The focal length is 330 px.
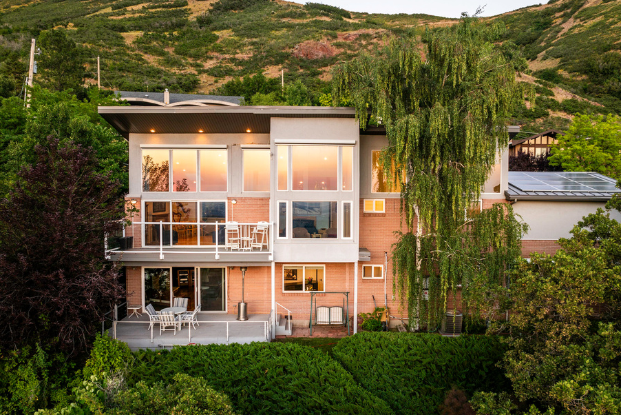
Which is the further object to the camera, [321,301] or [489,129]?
[321,301]

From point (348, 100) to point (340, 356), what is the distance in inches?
309

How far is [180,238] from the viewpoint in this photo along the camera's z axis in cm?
1222

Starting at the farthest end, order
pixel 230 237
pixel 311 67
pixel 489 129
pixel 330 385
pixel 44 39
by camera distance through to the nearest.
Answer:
pixel 311 67
pixel 44 39
pixel 230 237
pixel 489 129
pixel 330 385

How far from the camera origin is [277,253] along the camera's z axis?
11.1 metres

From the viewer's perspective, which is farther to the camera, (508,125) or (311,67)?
(311,67)

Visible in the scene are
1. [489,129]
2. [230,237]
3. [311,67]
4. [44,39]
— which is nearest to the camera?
[489,129]

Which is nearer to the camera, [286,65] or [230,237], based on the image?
[230,237]

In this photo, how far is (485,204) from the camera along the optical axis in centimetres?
1190

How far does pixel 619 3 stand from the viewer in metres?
66.7

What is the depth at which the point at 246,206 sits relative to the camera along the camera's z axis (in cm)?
1236

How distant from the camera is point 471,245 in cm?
962

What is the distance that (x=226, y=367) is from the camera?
26.0 ft

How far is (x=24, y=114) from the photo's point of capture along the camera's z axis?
15.1 meters

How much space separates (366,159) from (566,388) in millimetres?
8481

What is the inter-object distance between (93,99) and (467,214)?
79.4 ft

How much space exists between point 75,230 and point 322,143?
721cm

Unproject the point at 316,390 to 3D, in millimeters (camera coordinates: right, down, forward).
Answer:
(138, 4250, 7644)

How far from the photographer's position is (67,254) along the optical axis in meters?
7.56

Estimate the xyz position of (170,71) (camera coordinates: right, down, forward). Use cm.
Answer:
(-2067, -2009, 4834)

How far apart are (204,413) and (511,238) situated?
907 centimetres

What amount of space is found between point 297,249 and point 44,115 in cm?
1009

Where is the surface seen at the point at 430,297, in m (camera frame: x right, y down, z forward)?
(3.69, 2.75, 10.07)
